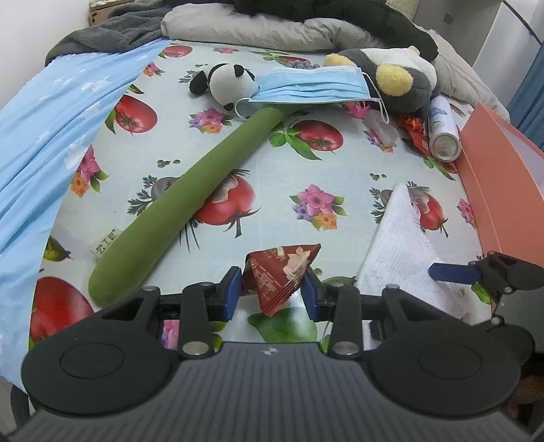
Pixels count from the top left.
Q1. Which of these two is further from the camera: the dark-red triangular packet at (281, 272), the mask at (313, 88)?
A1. The mask

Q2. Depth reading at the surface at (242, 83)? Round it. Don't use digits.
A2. Twenty-nine centimetres

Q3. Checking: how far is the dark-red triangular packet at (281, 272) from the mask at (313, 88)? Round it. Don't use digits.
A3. Twenty-eight centimetres

